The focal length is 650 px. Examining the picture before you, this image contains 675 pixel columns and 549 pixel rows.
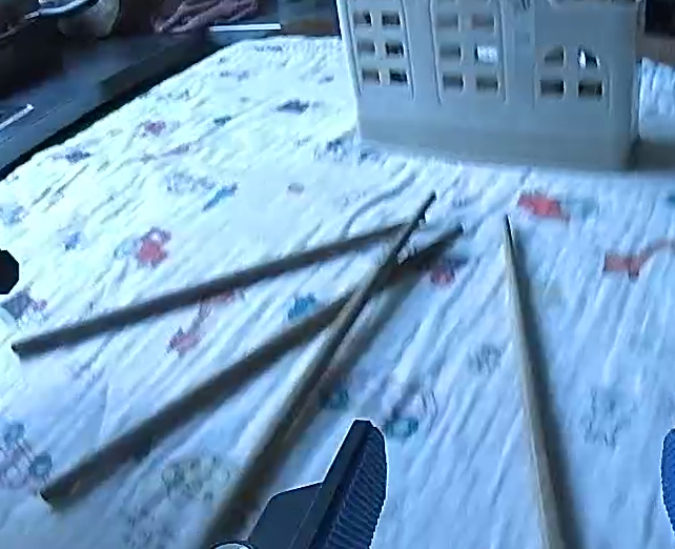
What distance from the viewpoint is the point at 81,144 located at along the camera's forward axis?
57.8 cm

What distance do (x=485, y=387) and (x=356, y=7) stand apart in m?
0.262

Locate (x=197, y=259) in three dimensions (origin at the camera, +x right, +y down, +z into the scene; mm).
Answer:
(-81, -8, 365)

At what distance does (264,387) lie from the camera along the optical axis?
0.886 feet

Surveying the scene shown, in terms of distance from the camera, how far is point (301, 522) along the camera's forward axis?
9.0 cm

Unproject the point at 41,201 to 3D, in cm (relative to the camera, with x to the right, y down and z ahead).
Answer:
(-24.6, -5.7, 48.9)

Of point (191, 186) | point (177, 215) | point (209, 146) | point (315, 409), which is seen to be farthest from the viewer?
point (209, 146)

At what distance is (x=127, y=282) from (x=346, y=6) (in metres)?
0.215

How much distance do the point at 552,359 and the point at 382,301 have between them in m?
0.086

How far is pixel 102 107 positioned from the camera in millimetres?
849

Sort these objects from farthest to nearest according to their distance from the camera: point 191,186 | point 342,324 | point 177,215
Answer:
1. point 191,186
2. point 177,215
3. point 342,324

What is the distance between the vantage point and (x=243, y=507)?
0.727 feet

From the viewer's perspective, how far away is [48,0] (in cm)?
107.8

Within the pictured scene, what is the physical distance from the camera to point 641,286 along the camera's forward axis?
27.0cm

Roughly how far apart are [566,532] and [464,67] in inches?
10.91

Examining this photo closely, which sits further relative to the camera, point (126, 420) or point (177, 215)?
point (177, 215)

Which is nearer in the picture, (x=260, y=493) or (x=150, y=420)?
(x=260, y=493)

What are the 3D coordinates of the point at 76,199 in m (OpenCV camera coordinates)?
(-0.205, -0.056, 0.471)

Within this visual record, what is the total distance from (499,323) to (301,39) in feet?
1.784

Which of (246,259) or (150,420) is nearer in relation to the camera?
(150,420)

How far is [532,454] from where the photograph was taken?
21.3cm

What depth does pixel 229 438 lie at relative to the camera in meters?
0.250

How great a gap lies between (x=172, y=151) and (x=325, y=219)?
200 millimetres
